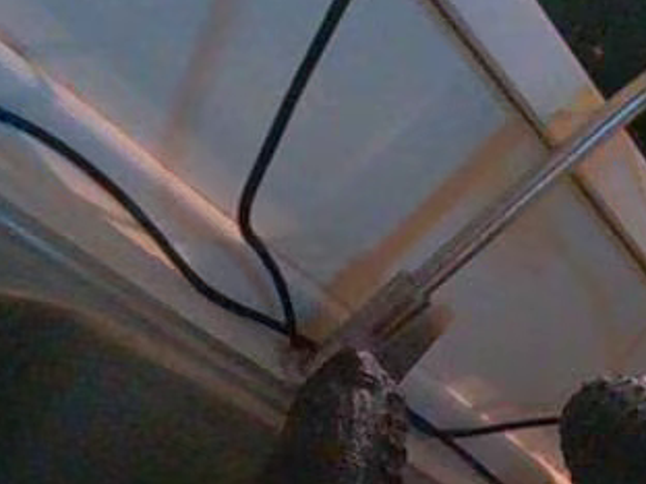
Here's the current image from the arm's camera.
Could you estimate how far the spot at (410, 354) is from the camera?
Answer:
440 mm
Does the spot at (382, 410) lie farther from the camera than the spot at (456, 158)? Return a boolean.
Answer:
False
In this picture, how far from the camera is the spot at (564, 222)?
Answer:
523 mm
Estimate the distance between the camera and the spot at (110, 96).
Answer:
418 mm
Q: distance between the spot at (206, 69) and the spot at (382, 410)?
Answer:
351 mm
